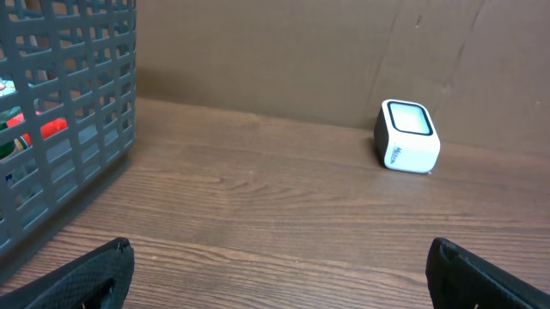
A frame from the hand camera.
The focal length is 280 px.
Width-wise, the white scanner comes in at 4.6 inches.
